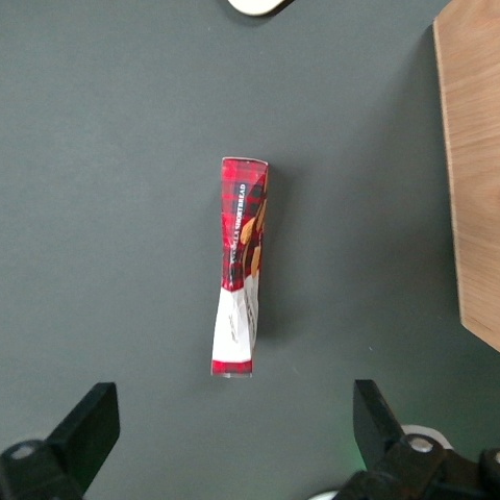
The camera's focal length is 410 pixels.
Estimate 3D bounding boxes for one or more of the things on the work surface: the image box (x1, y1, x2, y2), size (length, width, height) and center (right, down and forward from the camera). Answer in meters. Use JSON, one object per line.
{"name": "red plaid snack packet", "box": [211, 157, 269, 377], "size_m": [0.207, 0.043, 0.113], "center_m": [-0.009, 0.012, 0.424]}

